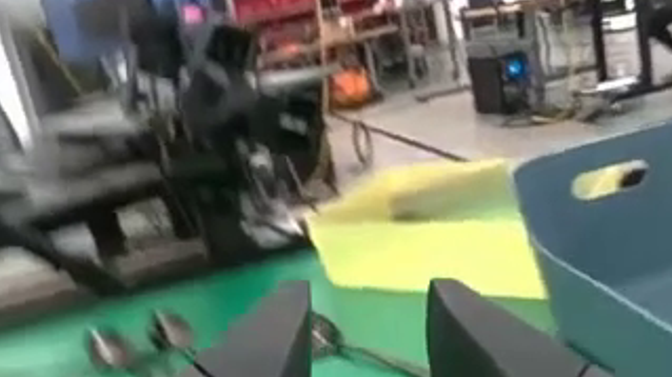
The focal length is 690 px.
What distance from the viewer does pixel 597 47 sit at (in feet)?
15.664

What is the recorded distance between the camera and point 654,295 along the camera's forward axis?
19.53 inches

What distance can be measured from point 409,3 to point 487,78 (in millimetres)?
926

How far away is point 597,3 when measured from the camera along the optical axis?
15.380ft

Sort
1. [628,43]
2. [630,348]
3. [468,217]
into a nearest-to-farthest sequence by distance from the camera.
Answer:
[630,348], [468,217], [628,43]

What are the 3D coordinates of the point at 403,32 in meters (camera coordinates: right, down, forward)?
(0.520, -1.220, 5.394)

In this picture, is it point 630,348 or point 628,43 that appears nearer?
point 630,348

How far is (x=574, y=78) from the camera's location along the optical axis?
4785 mm

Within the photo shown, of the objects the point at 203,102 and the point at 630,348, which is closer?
the point at 630,348

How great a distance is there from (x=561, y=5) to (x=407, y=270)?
4637mm

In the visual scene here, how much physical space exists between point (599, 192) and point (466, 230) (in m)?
0.106

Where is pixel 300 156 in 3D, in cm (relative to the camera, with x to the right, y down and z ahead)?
(-3.6, -3.1, 67.0)

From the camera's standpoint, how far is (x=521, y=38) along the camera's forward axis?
4891mm

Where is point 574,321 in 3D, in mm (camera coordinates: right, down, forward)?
(154, 86, 451)

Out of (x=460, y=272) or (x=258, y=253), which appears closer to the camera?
(x=460, y=272)

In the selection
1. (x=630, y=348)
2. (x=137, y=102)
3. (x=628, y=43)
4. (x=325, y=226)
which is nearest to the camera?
(x=630, y=348)

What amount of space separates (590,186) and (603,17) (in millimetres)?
4628

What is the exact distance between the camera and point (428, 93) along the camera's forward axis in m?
5.568

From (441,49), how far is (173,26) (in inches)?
197.31

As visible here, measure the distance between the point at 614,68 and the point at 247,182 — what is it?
452.2cm

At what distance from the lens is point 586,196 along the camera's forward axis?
514 millimetres

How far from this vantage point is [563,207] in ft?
1.658

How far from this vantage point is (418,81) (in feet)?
18.003
